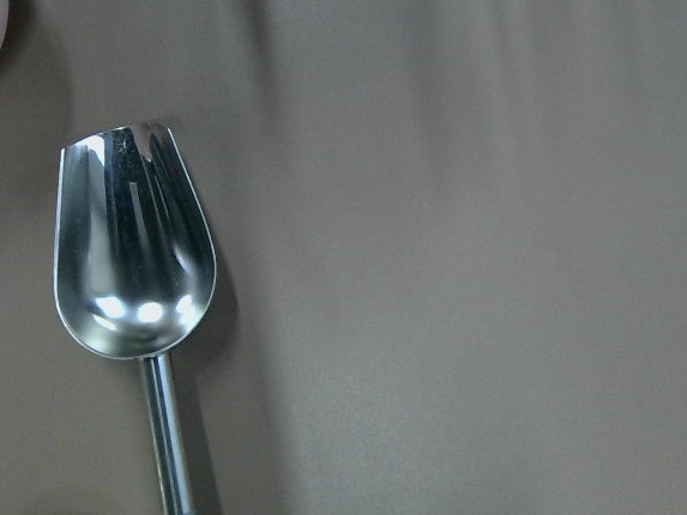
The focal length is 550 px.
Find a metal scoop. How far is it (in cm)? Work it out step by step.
Position in the image: (136, 264)
Edge pixels: (60, 313), (198, 321)
Span in pixels = √((198 − 60)² + (321 − 313)²) = 138 px
True span ≈ 8.0 cm
Depth = focal length × true span / span in pixels = 550 × 8.0 / 138 = 31.9 cm
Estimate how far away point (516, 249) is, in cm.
36.4
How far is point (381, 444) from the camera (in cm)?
36.8
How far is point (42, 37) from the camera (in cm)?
36.2
